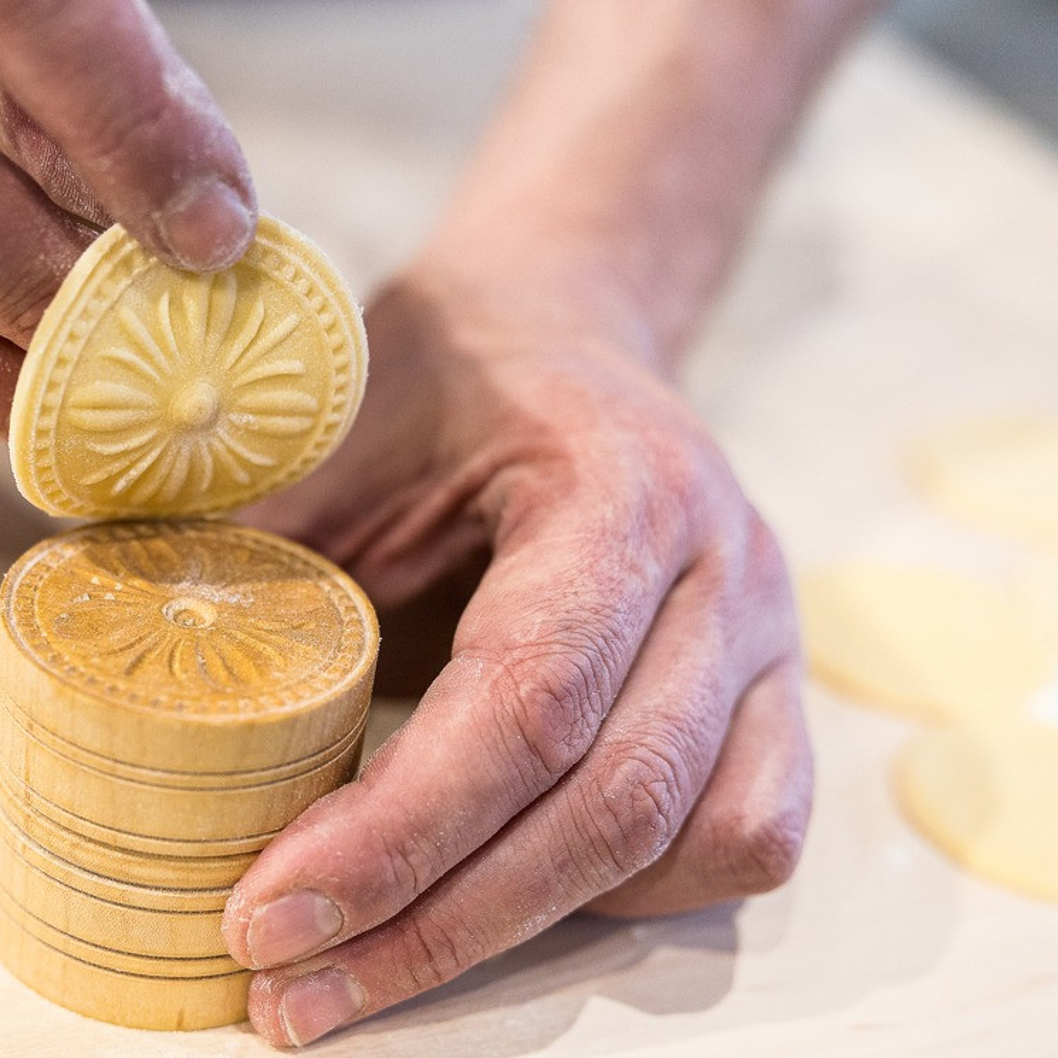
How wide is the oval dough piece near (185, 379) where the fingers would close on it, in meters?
It measures about 0.057 meters.

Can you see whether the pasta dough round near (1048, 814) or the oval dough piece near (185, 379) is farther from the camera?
The pasta dough round, I'd say.

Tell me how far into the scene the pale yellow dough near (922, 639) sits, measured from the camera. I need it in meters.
Maybe 0.514 meters.

